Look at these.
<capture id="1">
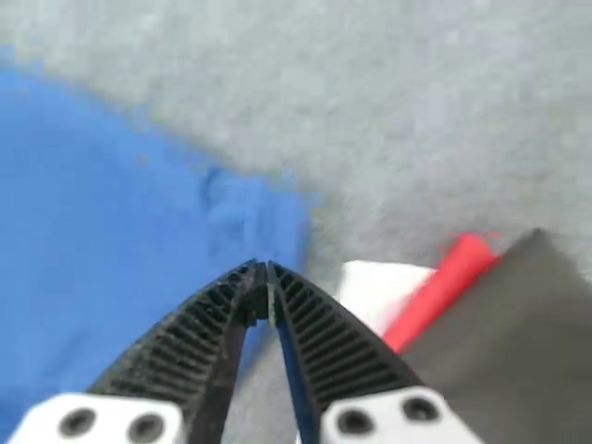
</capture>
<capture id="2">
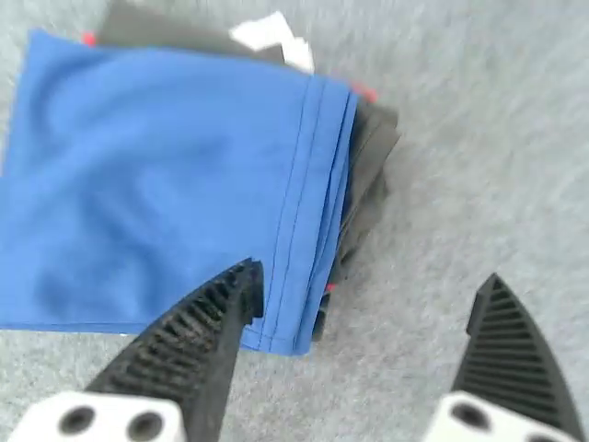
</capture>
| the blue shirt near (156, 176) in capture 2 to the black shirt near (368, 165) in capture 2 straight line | 0.100 meters |
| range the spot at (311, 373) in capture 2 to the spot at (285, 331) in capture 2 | 0.091 meters |
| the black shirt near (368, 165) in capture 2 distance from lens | 0.203 meters |
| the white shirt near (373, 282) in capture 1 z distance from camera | 0.195 meters |
